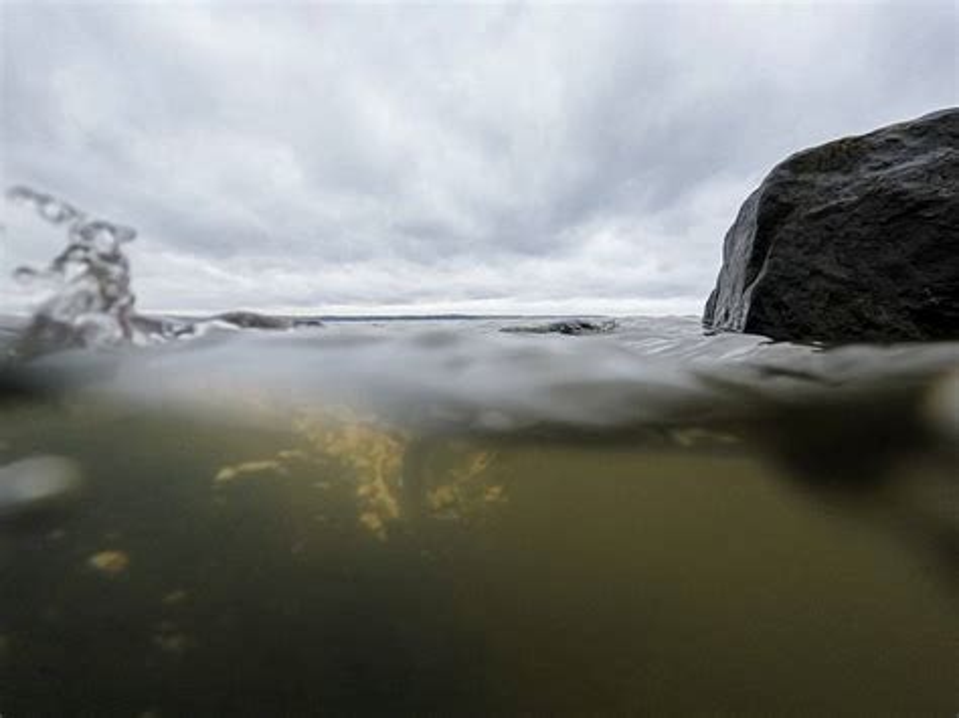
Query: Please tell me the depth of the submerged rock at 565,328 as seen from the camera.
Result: roughly 2.07 metres
